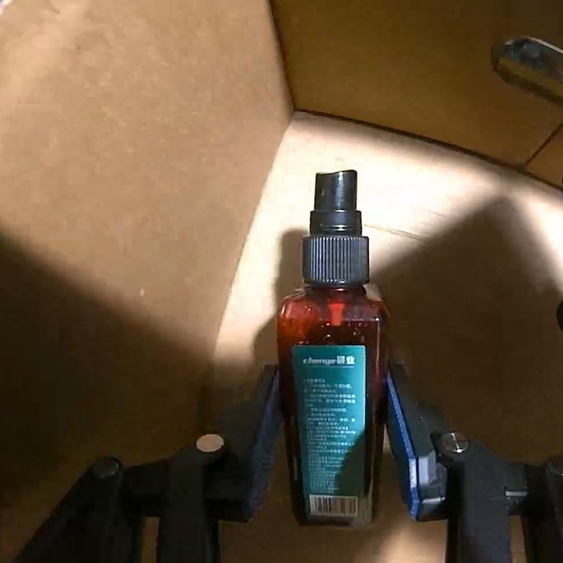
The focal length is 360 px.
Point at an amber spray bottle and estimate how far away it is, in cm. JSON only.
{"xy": [334, 321], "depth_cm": 10.2}
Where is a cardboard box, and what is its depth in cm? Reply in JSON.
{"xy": [183, 100], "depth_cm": 9.3}
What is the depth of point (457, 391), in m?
0.160
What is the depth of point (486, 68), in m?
0.124
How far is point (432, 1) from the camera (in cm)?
9.9
